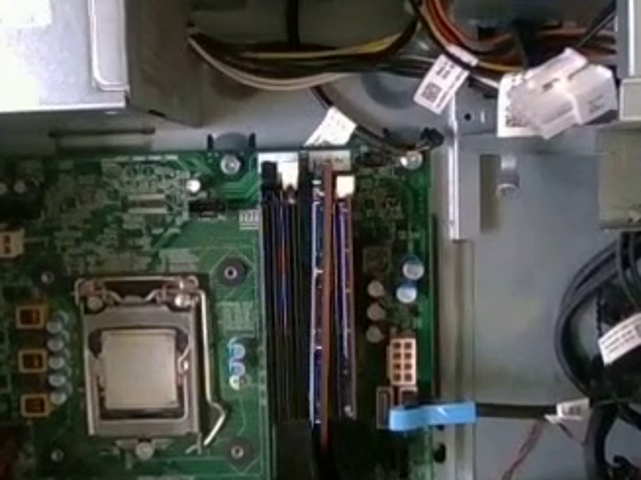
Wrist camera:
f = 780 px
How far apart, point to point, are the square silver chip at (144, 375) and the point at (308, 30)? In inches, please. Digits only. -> 6.1
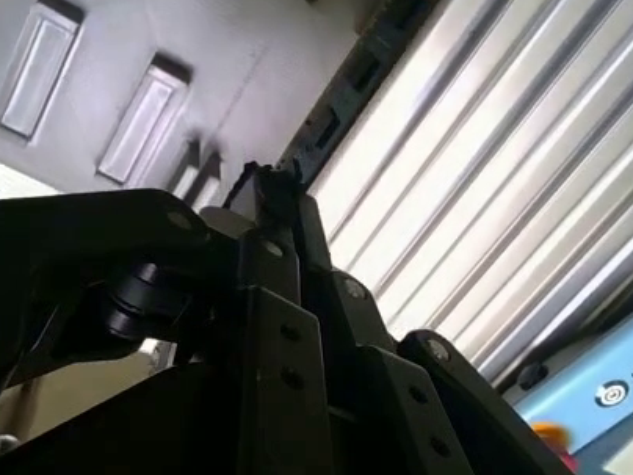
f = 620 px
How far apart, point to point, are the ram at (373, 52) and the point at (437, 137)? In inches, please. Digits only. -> 5.9
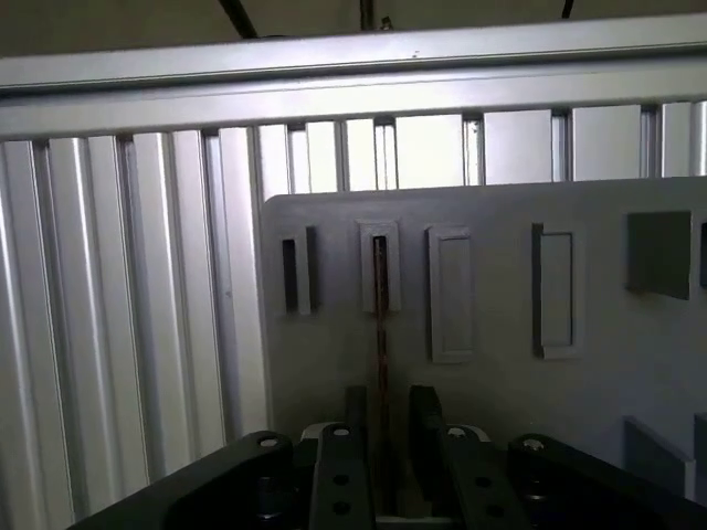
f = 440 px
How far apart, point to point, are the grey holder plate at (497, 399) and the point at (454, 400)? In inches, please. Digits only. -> 0.8
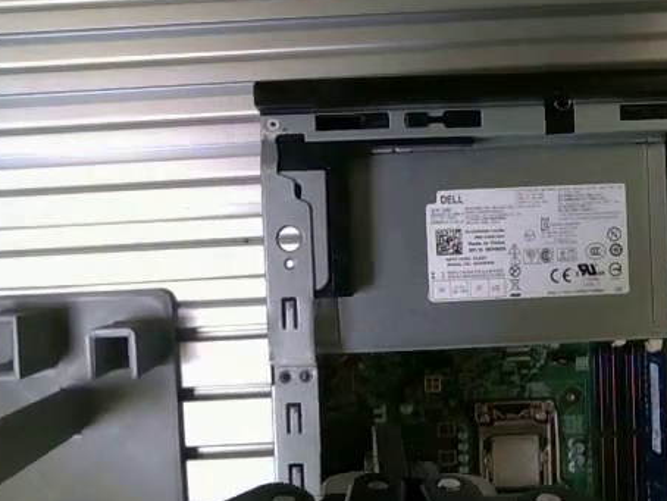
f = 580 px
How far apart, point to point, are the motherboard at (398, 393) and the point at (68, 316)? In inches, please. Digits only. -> 8.6
